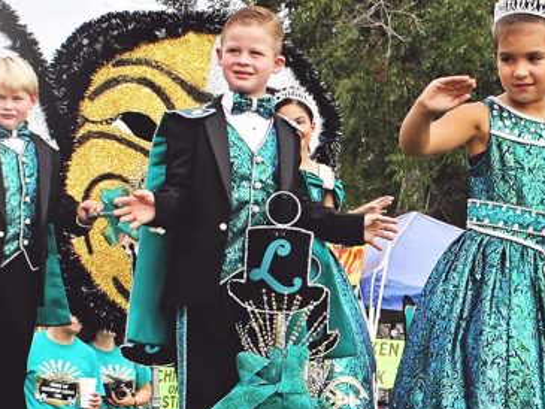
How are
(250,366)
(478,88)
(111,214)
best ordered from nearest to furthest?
(250,366), (111,214), (478,88)

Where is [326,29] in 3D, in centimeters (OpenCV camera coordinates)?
(60, -197, 1570)

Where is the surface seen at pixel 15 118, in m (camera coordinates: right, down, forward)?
(-0.96, -0.32, 5.23)

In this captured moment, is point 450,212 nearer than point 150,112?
No

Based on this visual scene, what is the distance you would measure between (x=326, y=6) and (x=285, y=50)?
28.0 feet

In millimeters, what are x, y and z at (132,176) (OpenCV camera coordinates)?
(-662, -130, 6599)

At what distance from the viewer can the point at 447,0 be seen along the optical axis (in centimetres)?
1581

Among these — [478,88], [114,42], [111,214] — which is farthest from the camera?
[478,88]

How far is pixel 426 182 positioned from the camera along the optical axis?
52.3 feet

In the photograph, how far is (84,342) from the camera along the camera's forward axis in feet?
25.8

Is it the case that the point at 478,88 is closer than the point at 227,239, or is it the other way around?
the point at 227,239

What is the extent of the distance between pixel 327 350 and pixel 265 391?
61 cm

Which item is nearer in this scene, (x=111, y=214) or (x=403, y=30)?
(x=111, y=214)

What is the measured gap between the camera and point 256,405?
4.06 m

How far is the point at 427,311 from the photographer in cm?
471

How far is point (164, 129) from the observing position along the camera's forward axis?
4.51 meters

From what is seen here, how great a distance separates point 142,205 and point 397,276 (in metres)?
8.32

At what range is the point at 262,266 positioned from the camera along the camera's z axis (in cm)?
429

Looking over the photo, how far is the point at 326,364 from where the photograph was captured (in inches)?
234

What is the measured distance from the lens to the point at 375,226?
14.7 ft

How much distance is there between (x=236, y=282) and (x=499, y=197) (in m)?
0.94

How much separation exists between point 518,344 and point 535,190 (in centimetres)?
53

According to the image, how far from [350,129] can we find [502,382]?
1145 centimetres
